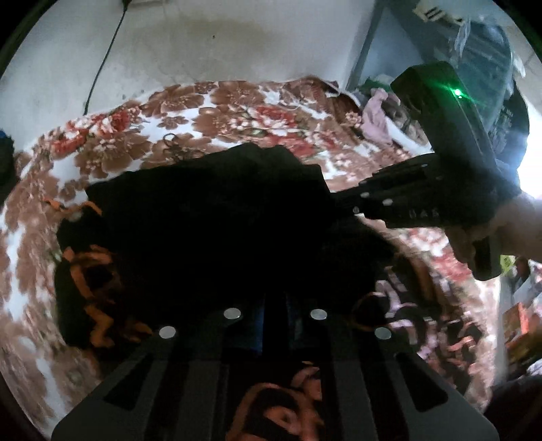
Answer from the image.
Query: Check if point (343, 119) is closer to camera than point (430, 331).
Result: No
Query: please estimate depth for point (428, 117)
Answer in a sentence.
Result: The camera sees point (428, 117) at a depth of 4 inches.
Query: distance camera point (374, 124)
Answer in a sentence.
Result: The distance from the camera to point (374, 124) is 34 inches.
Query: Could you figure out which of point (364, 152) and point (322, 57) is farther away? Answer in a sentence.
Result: As for point (364, 152) and point (322, 57), the farther away is point (322, 57).
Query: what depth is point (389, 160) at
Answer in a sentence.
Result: Point (389, 160) appears at a camera distance of 29 inches.
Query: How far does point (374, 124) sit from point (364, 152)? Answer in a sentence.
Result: The 3D distance between point (364, 152) and point (374, 124) comes to 13 inches.
